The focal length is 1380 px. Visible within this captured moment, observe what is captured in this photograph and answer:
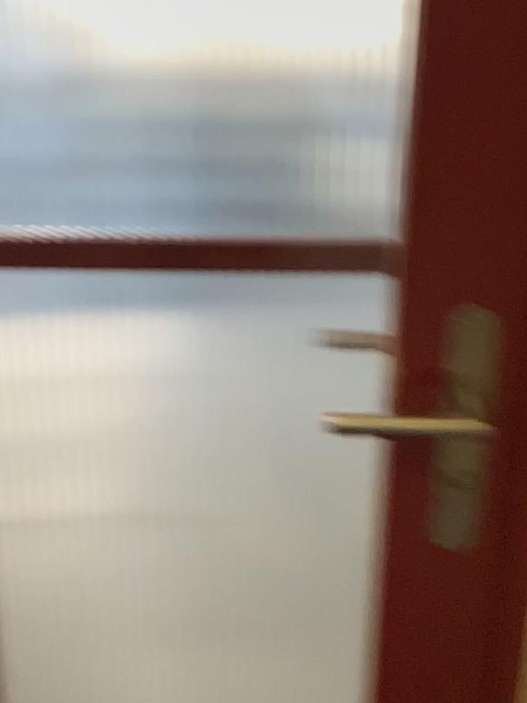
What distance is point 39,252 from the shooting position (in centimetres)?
114

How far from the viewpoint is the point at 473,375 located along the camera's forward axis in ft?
3.65

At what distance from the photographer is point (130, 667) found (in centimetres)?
240

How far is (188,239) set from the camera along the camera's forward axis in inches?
45.9

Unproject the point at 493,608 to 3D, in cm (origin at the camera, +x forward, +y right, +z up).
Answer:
(123, 21, -23)

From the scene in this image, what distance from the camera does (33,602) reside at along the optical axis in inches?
103

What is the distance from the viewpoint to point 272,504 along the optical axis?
2.91m

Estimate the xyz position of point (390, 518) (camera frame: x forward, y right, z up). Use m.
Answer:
(1.24, 0.11, -0.15)

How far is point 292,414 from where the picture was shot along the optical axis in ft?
10.7

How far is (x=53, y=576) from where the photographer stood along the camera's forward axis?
8.82 feet

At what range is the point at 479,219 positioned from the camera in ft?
3.54
